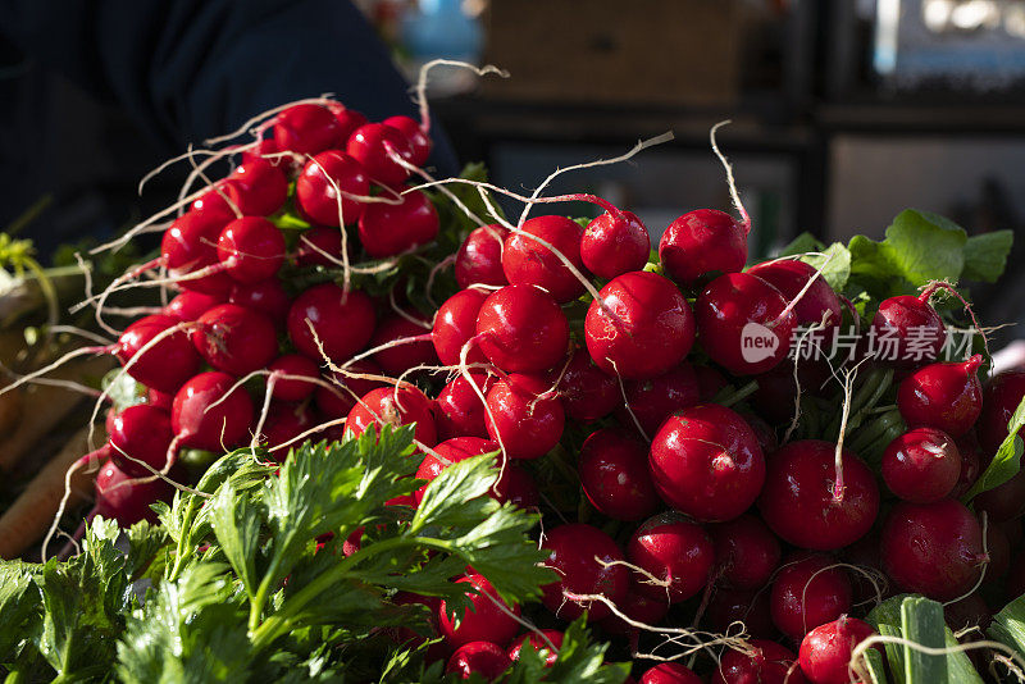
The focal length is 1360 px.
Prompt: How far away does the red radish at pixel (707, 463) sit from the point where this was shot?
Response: roughly 15.4 in

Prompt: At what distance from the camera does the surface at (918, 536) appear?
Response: roughly 15.7 in

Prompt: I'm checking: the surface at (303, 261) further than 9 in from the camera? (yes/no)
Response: yes

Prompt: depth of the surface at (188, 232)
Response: roughly 19.3 in

